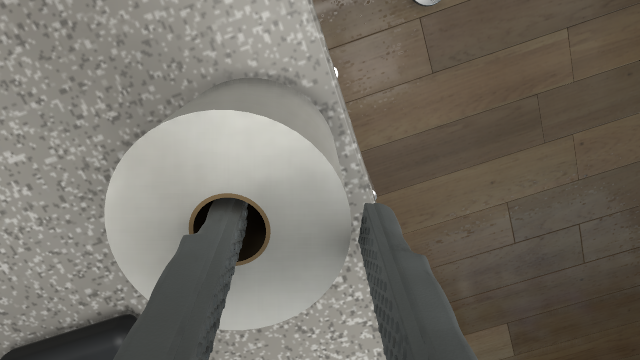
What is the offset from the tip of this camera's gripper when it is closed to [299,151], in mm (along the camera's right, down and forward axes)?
(-1, -23, -28)

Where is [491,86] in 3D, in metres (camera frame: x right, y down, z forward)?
(0.445, -0.243, 1.123)

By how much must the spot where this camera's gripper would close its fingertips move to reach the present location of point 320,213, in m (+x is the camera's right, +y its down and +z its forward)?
(0.006, -0.003, -0.020)

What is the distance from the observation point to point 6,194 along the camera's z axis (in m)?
0.224

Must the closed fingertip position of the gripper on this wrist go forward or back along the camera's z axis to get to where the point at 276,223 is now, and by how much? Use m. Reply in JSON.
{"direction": "back", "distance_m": 0.019}

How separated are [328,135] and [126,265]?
3.70 inches

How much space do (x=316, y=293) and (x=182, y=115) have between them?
0.257 ft

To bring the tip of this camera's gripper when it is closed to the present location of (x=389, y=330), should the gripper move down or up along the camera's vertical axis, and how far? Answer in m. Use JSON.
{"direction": "down", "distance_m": 0.025}

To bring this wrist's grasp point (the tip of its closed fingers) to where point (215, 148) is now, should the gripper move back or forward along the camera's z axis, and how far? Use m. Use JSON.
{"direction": "back", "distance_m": 0.029}

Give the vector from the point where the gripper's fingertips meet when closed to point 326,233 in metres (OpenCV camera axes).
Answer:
(0.008, 0.004, -0.017)

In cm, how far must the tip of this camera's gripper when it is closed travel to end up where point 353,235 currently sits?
7.7

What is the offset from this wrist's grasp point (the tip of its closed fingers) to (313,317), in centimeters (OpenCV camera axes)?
(0.2, 6.8, 9.0)

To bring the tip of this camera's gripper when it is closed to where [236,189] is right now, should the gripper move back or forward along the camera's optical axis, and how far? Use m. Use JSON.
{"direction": "back", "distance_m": 0.024}

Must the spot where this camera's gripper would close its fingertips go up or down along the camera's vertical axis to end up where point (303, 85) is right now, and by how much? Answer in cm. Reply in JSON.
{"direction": "up", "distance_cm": 6.0}

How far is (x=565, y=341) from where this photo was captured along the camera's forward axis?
142.5 cm

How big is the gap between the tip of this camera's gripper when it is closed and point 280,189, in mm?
27

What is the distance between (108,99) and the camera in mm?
209

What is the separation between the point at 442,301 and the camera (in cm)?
10.9

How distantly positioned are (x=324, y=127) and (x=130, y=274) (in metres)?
0.097

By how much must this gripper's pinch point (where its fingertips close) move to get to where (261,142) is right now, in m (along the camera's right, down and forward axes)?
(-0.013, -0.026, -0.029)
